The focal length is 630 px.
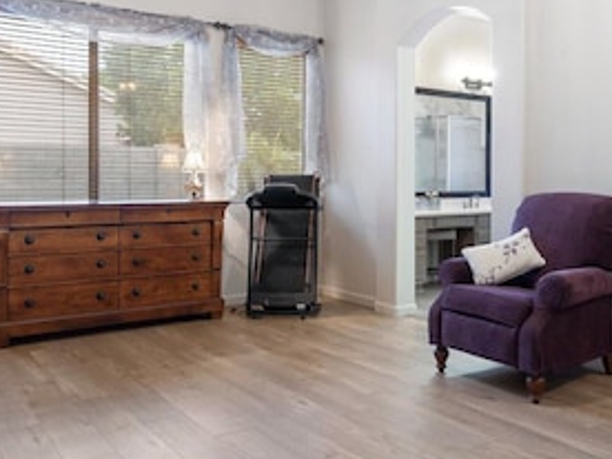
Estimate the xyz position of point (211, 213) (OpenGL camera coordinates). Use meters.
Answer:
(-0.72, 0.14, -5.17)

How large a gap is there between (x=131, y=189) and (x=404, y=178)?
88.9 inches

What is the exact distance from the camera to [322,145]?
600cm

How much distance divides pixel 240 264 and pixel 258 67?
180 cm

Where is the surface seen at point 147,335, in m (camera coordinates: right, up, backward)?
(-1.09, -0.74, -4.75)

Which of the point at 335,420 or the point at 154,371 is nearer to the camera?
the point at 335,420

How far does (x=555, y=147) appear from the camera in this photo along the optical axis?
3.97 metres

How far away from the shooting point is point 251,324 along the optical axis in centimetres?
508

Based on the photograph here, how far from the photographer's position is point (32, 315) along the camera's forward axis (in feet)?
14.9

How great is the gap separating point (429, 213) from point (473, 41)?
7.70ft

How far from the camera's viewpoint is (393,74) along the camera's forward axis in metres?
5.19

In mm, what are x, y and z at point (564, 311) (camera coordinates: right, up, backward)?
(1336, -417, -3166)

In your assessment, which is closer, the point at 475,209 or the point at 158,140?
the point at 158,140

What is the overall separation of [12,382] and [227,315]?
1.90 metres

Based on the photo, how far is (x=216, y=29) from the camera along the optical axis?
5544mm

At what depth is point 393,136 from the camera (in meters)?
5.22

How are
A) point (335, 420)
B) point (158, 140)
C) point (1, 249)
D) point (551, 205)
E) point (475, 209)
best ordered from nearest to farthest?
point (335, 420)
point (551, 205)
point (1, 249)
point (158, 140)
point (475, 209)

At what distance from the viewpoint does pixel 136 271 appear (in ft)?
16.0

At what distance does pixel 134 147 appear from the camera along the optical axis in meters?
5.40

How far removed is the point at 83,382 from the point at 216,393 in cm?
79

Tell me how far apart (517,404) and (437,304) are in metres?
0.73

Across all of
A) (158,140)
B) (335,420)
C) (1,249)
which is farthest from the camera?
(158,140)

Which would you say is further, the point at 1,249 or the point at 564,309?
the point at 1,249
